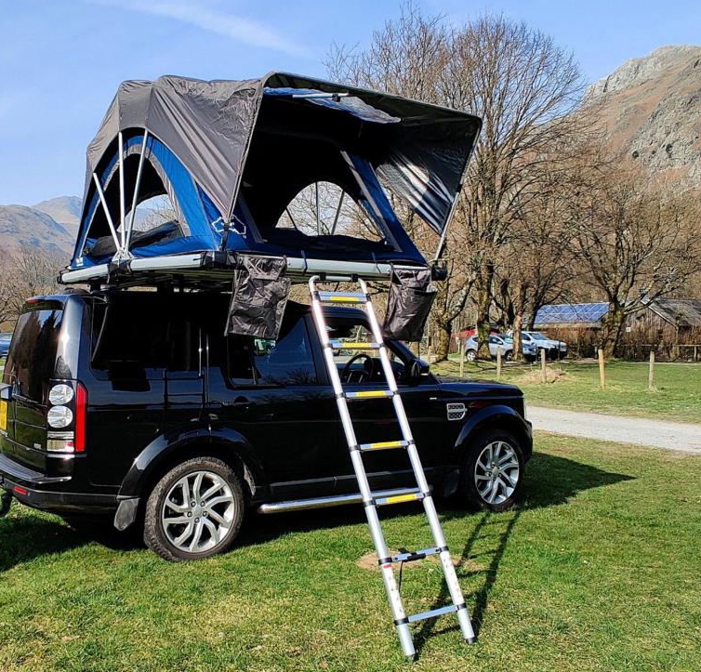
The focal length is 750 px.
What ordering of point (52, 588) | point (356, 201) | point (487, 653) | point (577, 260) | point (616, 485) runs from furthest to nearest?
point (577, 260)
point (616, 485)
point (356, 201)
point (52, 588)
point (487, 653)

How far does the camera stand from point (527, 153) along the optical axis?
98.5ft

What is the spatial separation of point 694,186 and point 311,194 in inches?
1703

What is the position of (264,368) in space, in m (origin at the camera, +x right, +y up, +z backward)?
(-0.69, -0.26, -5.96)

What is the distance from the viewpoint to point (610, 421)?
14.8 meters

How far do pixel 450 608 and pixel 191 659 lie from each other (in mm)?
1415

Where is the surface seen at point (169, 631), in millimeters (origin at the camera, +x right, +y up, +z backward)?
(-1023, -1672, -4221)

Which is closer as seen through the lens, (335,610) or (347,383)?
(335,610)

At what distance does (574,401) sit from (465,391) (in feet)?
41.6

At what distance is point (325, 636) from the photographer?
13.7 feet

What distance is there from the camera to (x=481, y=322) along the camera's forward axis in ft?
113

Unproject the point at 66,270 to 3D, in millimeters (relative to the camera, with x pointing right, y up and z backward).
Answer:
(-2626, 611, -6877)

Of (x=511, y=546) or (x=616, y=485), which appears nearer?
(x=511, y=546)

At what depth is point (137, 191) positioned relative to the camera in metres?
5.83

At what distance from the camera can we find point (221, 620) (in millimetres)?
4370

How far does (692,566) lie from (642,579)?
22.8 inches

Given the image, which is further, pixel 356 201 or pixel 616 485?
pixel 616 485

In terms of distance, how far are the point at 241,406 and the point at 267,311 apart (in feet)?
3.88

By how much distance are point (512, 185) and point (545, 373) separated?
8.81 meters

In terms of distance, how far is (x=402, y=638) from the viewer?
3889 mm

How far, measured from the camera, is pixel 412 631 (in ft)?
13.8

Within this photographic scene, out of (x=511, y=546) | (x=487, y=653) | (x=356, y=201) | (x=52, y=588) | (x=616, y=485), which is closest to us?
(x=487, y=653)

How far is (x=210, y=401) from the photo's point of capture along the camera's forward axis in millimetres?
5617
